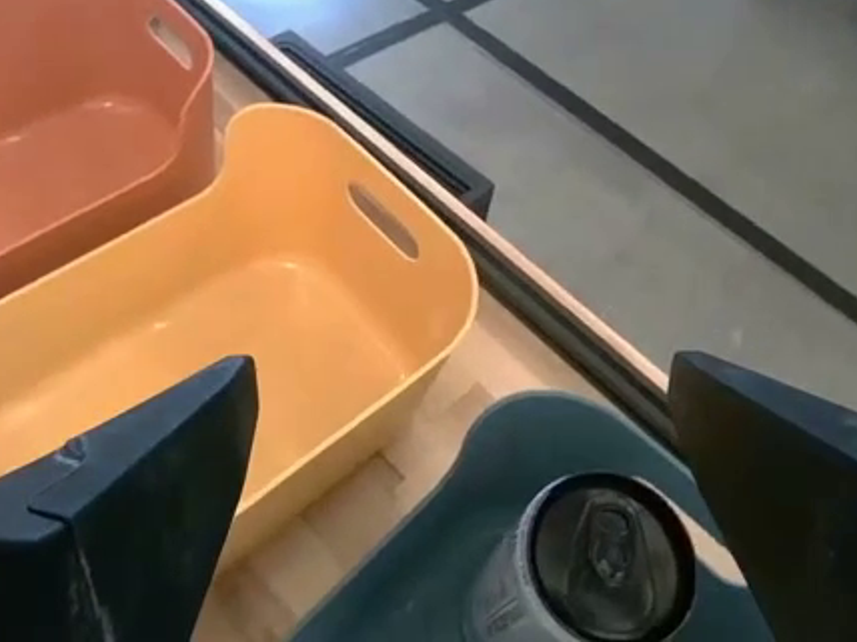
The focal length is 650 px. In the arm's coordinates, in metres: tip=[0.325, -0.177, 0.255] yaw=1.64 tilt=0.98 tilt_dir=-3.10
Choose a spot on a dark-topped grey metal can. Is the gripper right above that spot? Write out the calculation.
Dark-topped grey metal can: pixel (601, 561)
Where the gripper would land: (412, 617)
Gap right in the image ~ 0.053 m
Gap up in the image ~ -0.004 m
Image right, in the arm's axes = (cos(yaw), sin(yaw)) = (cos(1.64), sin(1.64)) = (-0.069, 0.998)
Image up, in the arm's axes = (-sin(yaw), cos(yaw)) = (-0.998, -0.069)
Move = gap right * image right + gap up * image up = 0.053 * (-0.069, 0.998) + (-0.004) * (-0.998, -0.069) = (0.000, 0.053) m
Target = tip + move = (0.325, -0.177) + (0.000, 0.053) = (0.325, -0.124) m
Length of the move = sqrt(0.000**2 + 0.053**2) = 0.053 m
Lined up (within 0.02 m)? 0.053 >= 0.02, so no
